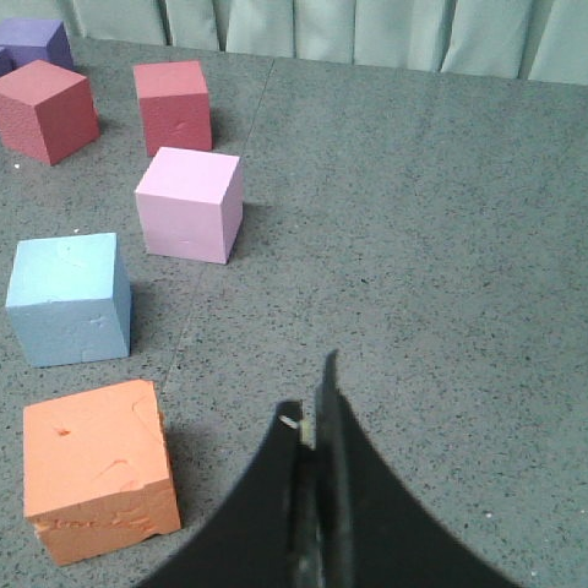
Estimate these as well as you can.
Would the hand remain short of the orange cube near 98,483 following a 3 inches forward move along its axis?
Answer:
Yes
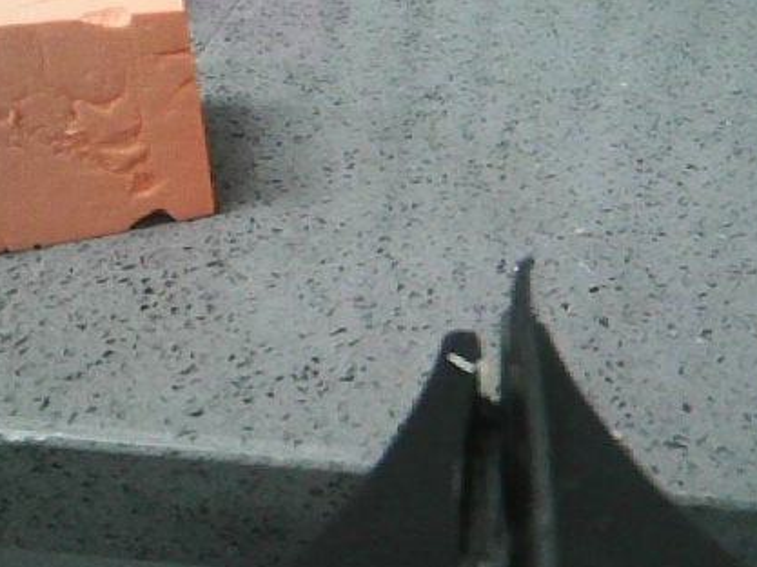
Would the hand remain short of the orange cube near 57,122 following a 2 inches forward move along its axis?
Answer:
Yes
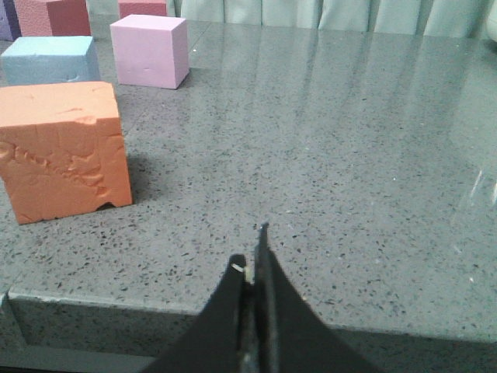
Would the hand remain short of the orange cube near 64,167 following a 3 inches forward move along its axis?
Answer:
Yes
